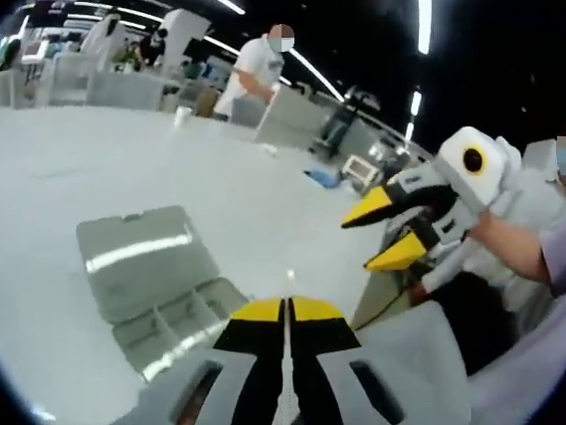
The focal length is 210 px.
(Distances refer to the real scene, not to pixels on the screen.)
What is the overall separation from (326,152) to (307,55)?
3.743 metres

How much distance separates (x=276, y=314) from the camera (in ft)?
0.294

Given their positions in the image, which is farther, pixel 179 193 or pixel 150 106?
pixel 150 106

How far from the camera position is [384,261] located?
0.461 ft

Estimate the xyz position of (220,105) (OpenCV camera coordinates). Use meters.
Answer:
(-0.483, -0.822, 1.431)

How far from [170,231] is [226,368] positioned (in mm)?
244

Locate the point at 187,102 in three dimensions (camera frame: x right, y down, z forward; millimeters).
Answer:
(-1299, -1486, 2383)

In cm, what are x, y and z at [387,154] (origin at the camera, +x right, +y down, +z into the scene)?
(271.3, -147.8, 488.5)

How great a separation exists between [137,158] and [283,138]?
3.308ft

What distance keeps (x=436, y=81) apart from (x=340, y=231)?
3538mm

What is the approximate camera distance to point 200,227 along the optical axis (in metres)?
0.379

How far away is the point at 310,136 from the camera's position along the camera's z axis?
1.561m

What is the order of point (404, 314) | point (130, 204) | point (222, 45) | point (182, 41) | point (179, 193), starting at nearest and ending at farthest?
point (404, 314) → point (130, 204) → point (179, 193) → point (182, 41) → point (222, 45)

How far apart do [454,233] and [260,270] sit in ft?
0.991

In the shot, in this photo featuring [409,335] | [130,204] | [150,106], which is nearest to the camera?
[409,335]

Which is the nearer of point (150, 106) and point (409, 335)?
point (409, 335)

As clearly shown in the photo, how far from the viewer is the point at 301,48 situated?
150.15 inches

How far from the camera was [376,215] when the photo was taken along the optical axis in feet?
0.538

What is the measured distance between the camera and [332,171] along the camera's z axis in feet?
4.543

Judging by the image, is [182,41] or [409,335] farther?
[182,41]

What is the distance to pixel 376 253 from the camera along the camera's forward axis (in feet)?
2.139

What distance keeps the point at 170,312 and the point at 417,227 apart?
0.813 feet

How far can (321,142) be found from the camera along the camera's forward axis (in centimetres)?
183.3
